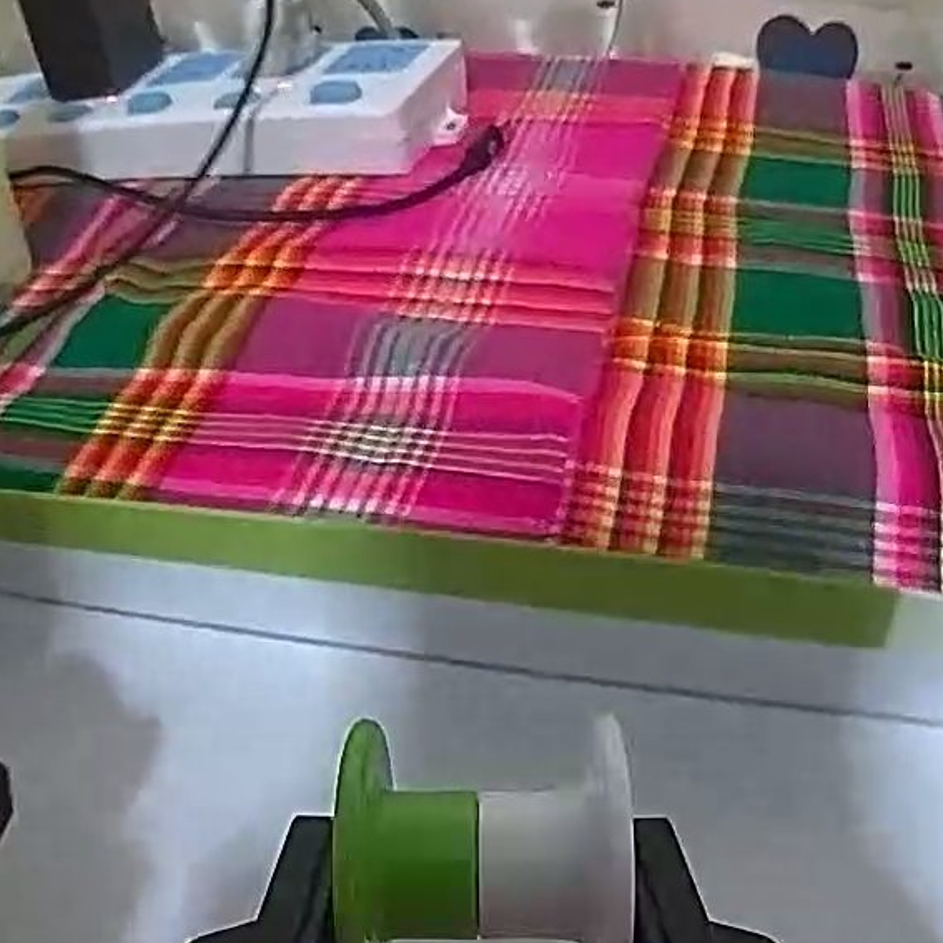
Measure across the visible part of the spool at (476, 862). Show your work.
Real size ≈ 3.0 cm
Opposite edges: (331, 862), (632, 862)
Apparent size = 632 - 331 = 301 px
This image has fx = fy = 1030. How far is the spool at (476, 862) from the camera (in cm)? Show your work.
Distance = focal length × real size / apparent size = 1030 × 3.0 / 301 = 10.3 cm
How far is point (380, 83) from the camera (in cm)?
32.8
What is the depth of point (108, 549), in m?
0.19
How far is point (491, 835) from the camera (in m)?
0.10
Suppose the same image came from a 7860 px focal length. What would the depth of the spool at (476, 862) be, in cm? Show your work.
Distance = focal length × real size / apparent size = 7860 × 3.0 / 301 = 78.3 cm
